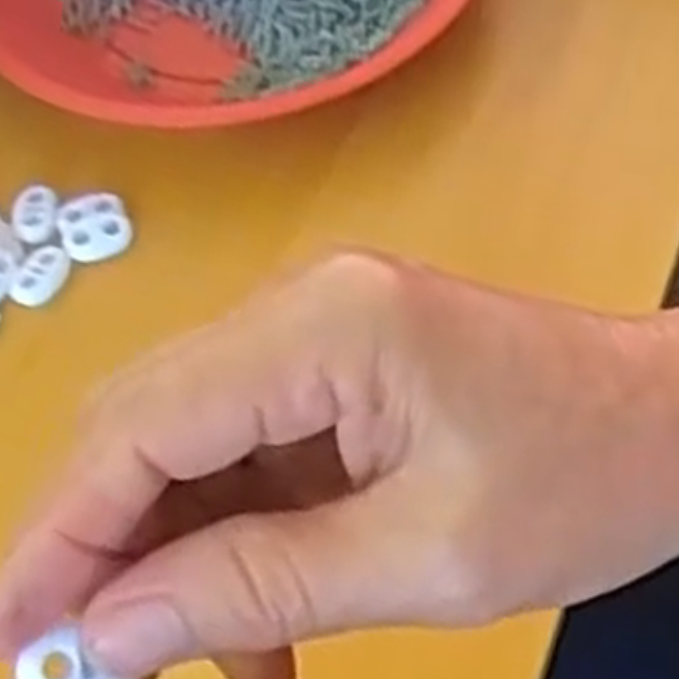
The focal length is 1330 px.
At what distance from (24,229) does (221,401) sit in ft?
0.79

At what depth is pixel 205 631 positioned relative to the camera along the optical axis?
0.763ft

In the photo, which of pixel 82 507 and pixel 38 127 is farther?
pixel 38 127

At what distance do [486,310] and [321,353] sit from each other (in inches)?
1.22

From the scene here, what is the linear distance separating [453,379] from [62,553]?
0.07 m

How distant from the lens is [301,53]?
0.47 meters

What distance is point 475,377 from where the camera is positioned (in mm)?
224

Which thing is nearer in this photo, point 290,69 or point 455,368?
point 455,368

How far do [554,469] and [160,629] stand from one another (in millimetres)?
73

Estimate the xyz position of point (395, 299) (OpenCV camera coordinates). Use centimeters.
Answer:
(1.0, -0.7, 22.7)

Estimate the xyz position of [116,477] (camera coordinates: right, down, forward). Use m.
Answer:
(-0.037, 0.023, 0.225)

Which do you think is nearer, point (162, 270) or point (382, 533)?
point (382, 533)

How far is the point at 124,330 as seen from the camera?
0.43m

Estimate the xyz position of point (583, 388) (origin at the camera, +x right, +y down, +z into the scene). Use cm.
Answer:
(4.2, 0.8, 22.8)

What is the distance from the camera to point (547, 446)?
0.22 meters

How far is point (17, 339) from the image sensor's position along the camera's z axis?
0.42 meters

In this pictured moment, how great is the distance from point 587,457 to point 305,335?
5.2cm

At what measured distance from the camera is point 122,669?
23.3cm

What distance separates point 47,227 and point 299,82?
99mm

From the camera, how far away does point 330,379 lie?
223 millimetres

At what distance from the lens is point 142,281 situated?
1.439 feet
